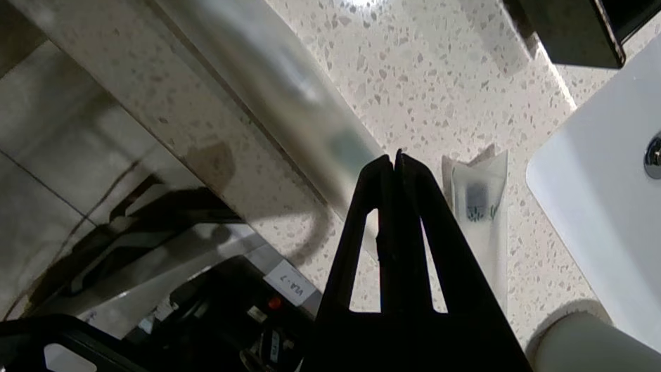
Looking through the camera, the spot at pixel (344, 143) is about 211 millimetres away.
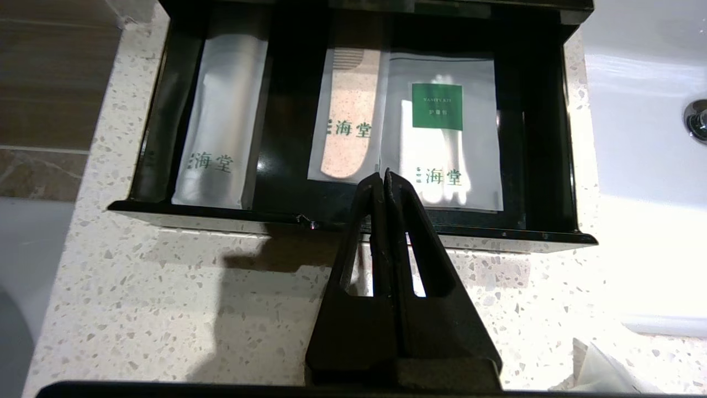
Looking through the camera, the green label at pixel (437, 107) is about 226 millimetres away.
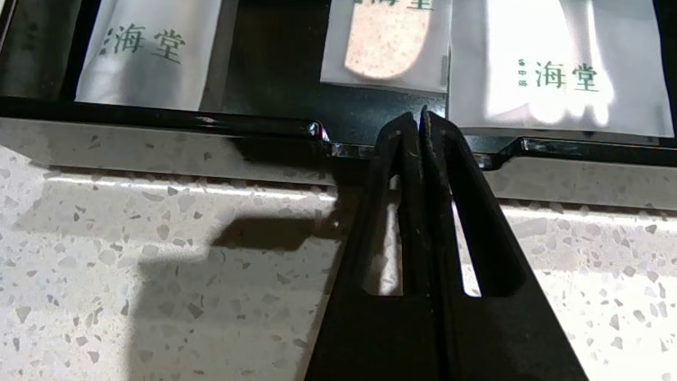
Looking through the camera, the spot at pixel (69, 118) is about 117 millimetres away.
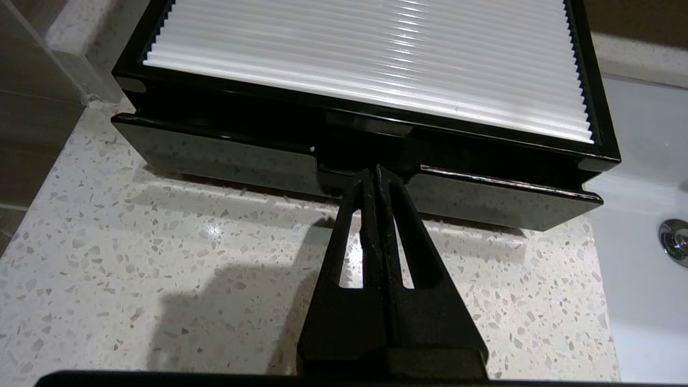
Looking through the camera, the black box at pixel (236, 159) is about 160 millimetres away.
